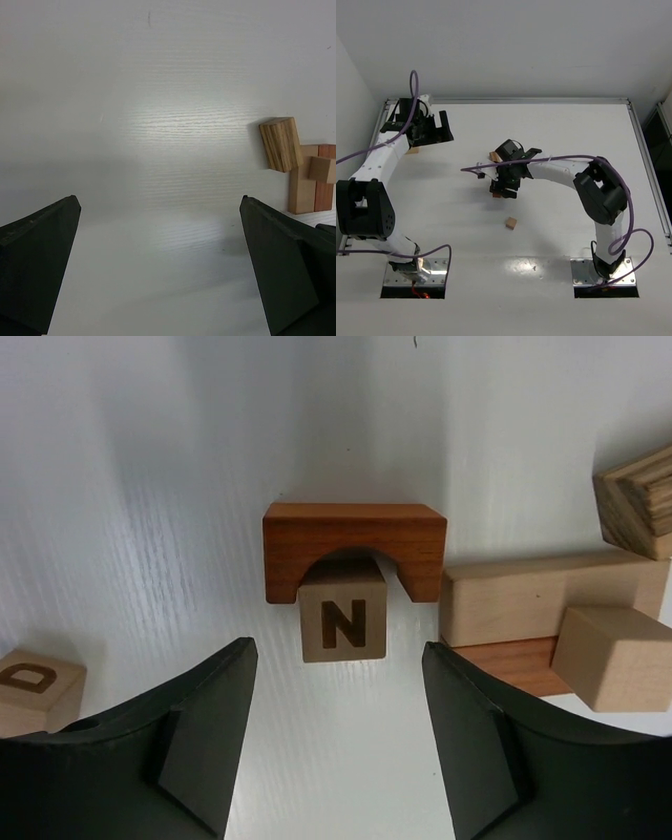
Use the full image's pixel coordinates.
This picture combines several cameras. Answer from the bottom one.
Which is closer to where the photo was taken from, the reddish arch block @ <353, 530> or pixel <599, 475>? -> the reddish arch block @ <353, 530>
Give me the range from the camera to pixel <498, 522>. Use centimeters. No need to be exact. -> 16 cm
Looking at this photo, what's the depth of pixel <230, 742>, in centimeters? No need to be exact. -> 12 cm
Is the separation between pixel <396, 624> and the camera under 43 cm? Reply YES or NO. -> YES
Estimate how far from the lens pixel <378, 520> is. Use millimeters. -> 132 mm
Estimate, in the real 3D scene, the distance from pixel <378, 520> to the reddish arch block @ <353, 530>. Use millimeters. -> 8 mm
